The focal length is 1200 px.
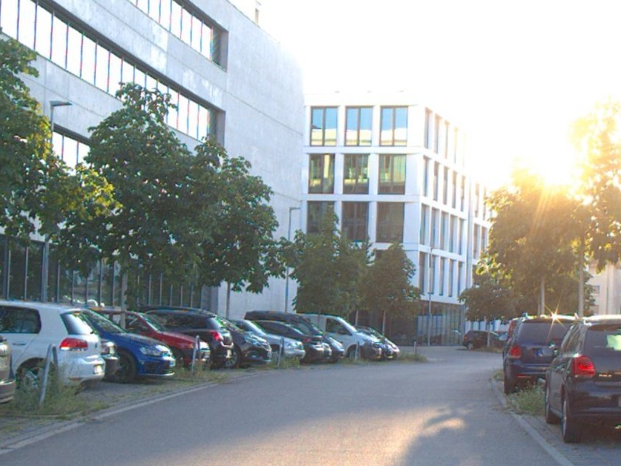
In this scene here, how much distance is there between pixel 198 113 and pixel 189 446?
3979 cm

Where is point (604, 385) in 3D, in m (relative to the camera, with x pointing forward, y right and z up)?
(13.71, 3.39, -1.68)

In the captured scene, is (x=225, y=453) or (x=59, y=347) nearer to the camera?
(x=225, y=453)

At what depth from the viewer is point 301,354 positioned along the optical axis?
39749 mm

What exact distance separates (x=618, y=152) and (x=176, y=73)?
3192 cm

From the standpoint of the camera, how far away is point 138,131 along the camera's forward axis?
1088 inches

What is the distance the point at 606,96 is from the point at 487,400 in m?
5.27

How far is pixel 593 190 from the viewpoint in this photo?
18.5 metres

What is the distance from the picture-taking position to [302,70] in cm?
6558

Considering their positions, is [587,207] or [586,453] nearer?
[586,453]

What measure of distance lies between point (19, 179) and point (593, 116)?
8781 mm

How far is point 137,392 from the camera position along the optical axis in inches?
839

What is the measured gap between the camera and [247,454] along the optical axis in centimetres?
1235

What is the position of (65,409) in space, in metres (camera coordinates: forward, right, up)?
(16.35, -3.36, -2.31)

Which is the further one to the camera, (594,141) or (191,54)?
(191,54)

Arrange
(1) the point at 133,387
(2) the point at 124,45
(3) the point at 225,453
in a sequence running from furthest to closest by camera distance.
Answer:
(2) the point at 124,45 > (1) the point at 133,387 > (3) the point at 225,453

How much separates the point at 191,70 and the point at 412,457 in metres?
39.1

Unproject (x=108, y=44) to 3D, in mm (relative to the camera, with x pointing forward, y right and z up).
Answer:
(42129, -7026, 6208)

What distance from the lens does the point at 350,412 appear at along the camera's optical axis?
17.5 m

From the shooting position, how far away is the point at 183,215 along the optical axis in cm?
2797

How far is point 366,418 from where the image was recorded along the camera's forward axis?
16.7 m

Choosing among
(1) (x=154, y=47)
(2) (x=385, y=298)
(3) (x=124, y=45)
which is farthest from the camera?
(2) (x=385, y=298)

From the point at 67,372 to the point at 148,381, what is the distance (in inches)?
290
